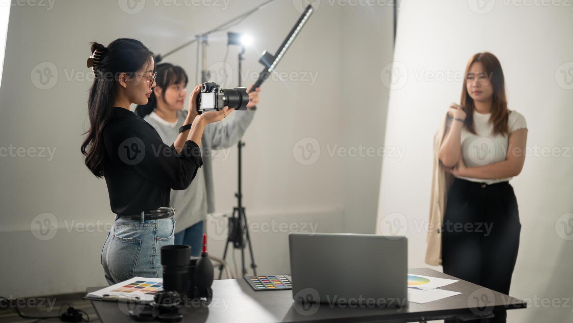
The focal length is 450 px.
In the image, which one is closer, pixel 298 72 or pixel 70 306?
pixel 70 306

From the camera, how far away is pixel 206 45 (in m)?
3.51

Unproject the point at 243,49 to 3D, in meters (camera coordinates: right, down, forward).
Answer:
(-0.33, -0.85, 3.45)

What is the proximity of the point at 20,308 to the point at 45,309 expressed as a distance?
0.18 meters

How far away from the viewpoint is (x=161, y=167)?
1.47 m

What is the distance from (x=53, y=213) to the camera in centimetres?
357

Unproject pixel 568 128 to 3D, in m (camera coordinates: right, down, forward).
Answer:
(1.36, -0.16, 2.19)

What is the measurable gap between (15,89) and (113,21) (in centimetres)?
93

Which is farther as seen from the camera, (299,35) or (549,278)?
(299,35)

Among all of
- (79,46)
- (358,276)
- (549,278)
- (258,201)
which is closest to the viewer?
(358,276)

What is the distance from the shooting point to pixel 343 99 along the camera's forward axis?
15.2ft

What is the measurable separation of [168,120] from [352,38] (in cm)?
233

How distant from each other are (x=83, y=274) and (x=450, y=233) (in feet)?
9.20

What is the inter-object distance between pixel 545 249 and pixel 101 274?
317cm

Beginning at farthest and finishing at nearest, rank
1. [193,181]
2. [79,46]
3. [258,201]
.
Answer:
[258,201]
[79,46]
[193,181]

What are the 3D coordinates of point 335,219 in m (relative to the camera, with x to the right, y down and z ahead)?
(0.50, 0.59, 4.63)

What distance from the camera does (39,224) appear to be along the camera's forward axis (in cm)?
351

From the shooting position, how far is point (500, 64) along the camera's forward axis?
8.33 feet

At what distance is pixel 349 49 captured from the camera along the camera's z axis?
451 cm

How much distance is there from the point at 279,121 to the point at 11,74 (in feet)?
7.40

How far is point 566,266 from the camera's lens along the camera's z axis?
2178mm

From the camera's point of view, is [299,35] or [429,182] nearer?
[429,182]

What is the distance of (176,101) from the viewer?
2854mm
